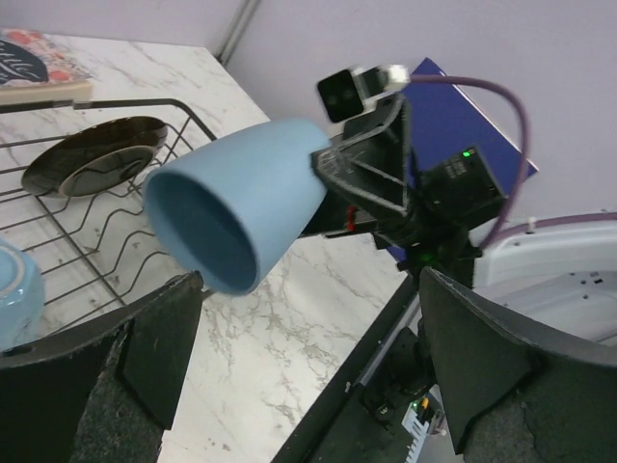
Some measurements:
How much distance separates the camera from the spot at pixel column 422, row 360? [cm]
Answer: about 54.0 centimetres
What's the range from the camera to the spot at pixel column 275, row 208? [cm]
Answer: about 18.6 centimetres
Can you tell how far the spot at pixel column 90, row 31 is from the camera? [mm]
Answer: about 654 millimetres
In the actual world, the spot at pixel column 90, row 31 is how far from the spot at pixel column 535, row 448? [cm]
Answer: about 82.6 centimetres
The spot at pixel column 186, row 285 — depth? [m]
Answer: about 0.132 metres
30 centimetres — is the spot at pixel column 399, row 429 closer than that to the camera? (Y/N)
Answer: N
